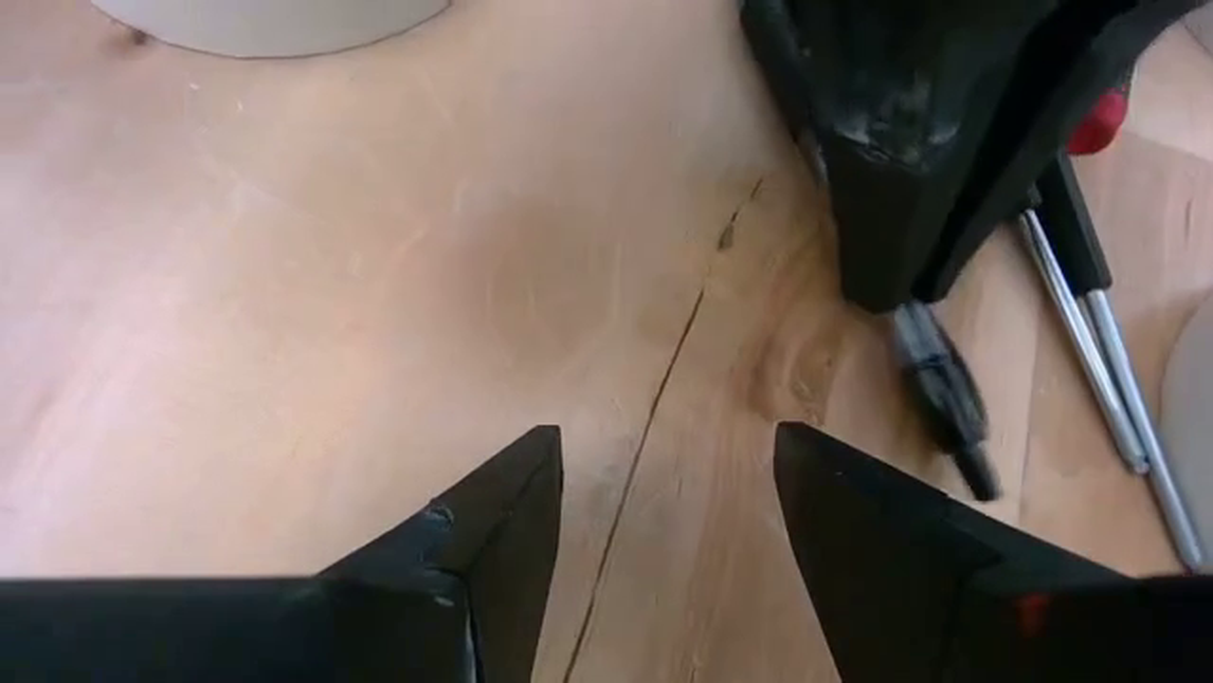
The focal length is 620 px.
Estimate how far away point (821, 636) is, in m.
0.114
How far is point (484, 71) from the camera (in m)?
0.145
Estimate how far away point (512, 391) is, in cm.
12.2
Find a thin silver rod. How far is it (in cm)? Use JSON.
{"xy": [1130, 448], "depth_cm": 13.0}
